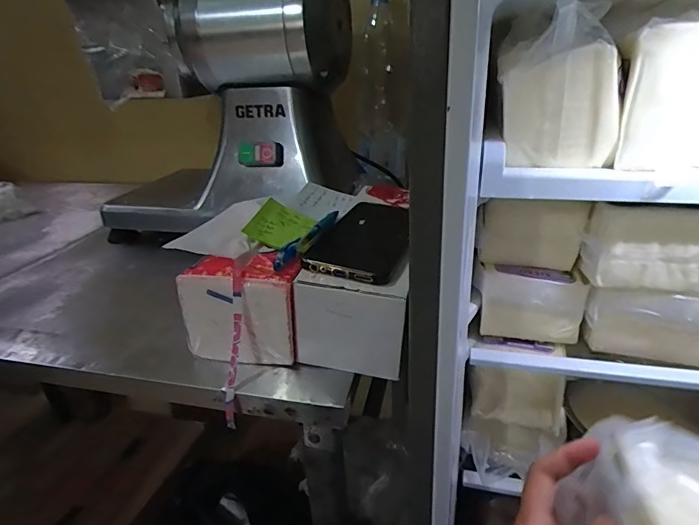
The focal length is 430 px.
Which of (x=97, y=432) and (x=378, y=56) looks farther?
(x=97, y=432)

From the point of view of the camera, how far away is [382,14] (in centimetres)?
71.9

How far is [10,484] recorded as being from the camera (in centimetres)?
110.5

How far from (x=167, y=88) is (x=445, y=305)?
0.56 metres

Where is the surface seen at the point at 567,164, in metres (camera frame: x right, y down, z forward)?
(0.187, -0.084, 0.369)

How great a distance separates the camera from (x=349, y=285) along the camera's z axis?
1.121ft

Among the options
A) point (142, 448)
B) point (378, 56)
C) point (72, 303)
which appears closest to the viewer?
point (72, 303)

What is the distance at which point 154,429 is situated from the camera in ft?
3.53

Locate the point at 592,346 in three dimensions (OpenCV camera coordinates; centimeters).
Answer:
(25.5, 8.8, 45.4)

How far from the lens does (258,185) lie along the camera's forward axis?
59.9 centimetres

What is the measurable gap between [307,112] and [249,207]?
0.632ft

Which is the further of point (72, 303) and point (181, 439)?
point (181, 439)

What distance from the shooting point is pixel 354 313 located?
344 millimetres

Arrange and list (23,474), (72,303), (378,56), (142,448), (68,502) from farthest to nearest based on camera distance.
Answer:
1. (23,474)
2. (142,448)
3. (68,502)
4. (378,56)
5. (72,303)

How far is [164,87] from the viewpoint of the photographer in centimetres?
65.8

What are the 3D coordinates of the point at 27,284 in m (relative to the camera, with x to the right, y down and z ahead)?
(-0.412, 0.028, 0.552)

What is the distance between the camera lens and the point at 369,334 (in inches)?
13.88

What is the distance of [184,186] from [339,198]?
0.37 metres

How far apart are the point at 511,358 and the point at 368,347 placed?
0.18m

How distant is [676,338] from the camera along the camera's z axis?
16.73 inches

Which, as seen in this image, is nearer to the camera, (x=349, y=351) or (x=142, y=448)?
(x=349, y=351)

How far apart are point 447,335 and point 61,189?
38.30 inches

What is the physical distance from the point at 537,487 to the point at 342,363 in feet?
0.55
